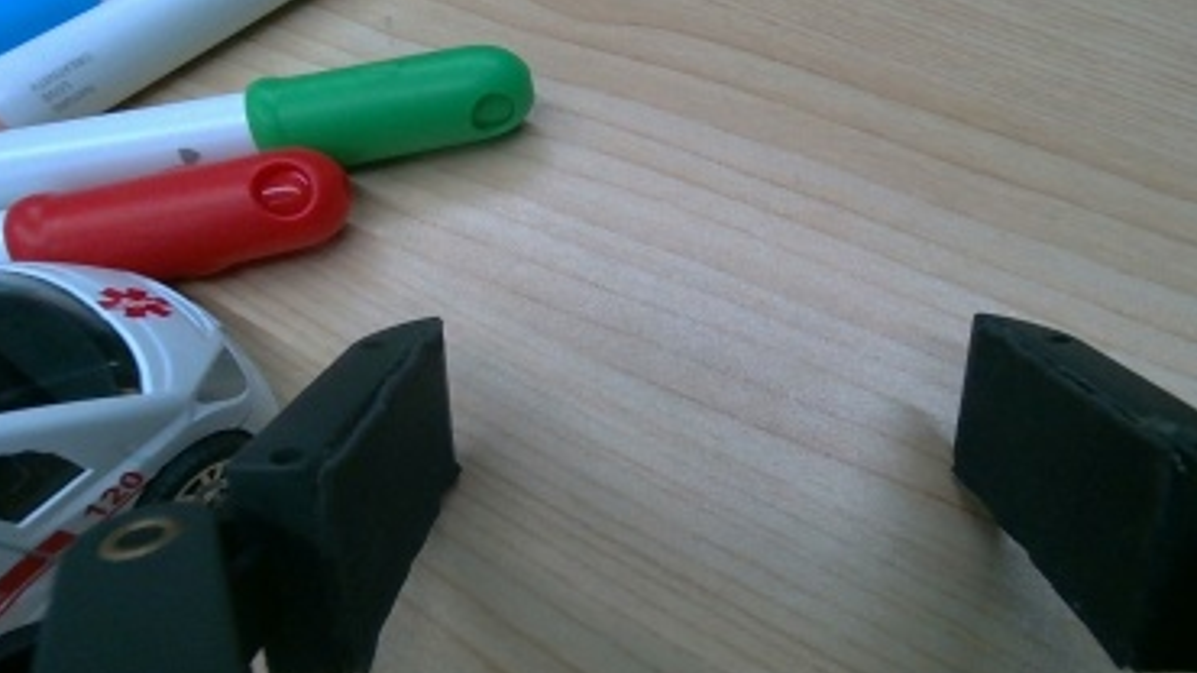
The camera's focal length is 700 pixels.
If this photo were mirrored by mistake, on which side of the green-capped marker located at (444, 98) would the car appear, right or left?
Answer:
Right
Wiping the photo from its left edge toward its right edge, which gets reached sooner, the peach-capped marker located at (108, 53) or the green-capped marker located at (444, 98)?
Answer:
The peach-capped marker
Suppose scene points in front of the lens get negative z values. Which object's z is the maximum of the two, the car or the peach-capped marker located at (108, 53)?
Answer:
The car
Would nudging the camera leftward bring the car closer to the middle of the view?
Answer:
Yes
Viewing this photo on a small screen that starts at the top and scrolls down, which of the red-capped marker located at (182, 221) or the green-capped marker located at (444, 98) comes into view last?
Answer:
The red-capped marker
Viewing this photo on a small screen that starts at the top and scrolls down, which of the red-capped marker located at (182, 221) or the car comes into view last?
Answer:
The car
